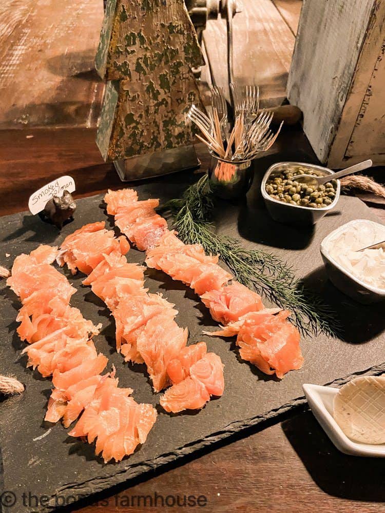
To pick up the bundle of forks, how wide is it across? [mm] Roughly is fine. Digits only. 109
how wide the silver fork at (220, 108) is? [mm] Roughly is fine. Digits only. 18
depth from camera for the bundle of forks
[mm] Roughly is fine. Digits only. 676
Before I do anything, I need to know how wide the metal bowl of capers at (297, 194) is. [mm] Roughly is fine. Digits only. 94
